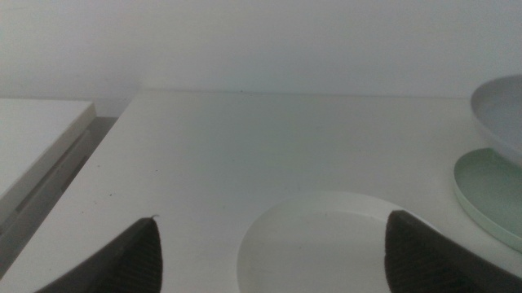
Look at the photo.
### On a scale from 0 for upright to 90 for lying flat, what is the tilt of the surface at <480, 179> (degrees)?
90 degrees

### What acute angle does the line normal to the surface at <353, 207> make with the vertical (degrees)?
56 degrees

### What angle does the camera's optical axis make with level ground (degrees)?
32 degrees

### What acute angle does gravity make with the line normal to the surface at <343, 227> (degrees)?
1 degree

